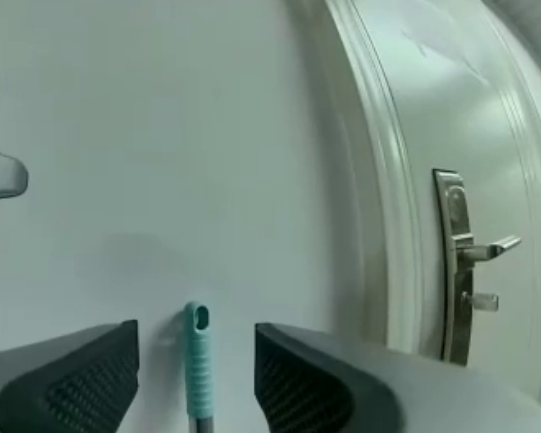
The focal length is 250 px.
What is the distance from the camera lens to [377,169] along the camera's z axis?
10.95 inches

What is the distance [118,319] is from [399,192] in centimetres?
33.9

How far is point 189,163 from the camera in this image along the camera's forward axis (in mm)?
222

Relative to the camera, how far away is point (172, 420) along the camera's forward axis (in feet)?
0.61

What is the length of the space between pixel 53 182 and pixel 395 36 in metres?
0.61

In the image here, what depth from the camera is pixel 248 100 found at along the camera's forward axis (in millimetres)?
259

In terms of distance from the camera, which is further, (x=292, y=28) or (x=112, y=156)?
(x=292, y=28)

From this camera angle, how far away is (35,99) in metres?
0.16

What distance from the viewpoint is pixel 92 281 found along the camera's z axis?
17.2 cm

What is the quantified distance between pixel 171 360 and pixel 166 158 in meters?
0.19

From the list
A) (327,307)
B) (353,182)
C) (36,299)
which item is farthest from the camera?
(353,182)

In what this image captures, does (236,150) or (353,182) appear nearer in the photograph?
(236,150)

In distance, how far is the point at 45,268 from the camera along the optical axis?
15.4 cm

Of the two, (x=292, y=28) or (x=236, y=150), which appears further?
(x=292, y=28)

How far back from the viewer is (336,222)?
0.28m

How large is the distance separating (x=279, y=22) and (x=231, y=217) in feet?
0.94

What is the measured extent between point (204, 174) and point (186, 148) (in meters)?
0.03

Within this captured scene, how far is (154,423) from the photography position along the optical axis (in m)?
0.18

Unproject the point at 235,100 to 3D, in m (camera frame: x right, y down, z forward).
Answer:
(-0.033, -0.125, 0.253)

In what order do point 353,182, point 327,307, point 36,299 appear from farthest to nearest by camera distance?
point 353,182, point 327,307, point 36,299

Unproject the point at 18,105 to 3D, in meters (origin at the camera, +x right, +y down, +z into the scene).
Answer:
(-0.248, -0.115, 0.152)

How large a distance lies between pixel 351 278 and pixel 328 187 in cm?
10.1

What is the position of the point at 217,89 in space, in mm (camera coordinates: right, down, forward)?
(-52, -139, 246)
